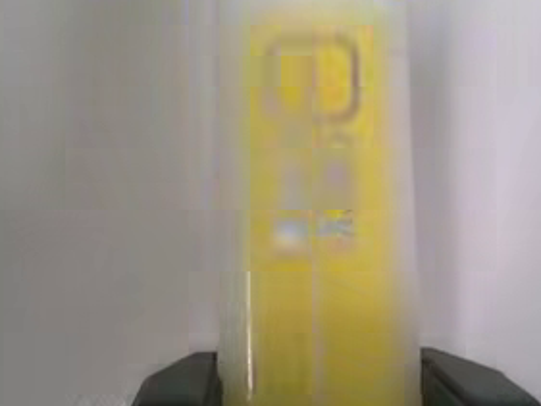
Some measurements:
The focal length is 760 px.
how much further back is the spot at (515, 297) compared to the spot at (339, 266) about 4.6 centimeters
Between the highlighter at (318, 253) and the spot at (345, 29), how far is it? about 2.5 centimeters
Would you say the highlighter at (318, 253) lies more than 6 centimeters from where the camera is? yes
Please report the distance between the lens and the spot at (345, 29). about 8.8 centimeters
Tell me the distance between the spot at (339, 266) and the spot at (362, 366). about 1.1 centimeters
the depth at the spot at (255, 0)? about 8.9 centimeters
